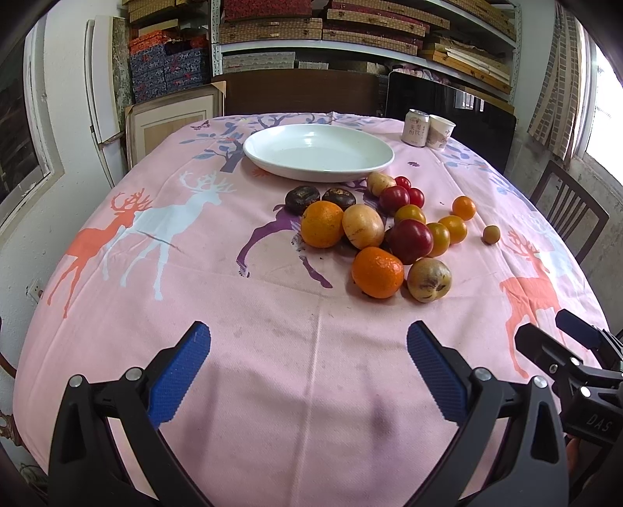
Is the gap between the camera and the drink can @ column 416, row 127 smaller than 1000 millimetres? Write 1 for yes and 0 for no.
1

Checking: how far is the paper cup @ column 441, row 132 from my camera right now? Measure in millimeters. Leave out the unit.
472

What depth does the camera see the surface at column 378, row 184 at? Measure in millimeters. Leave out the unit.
294

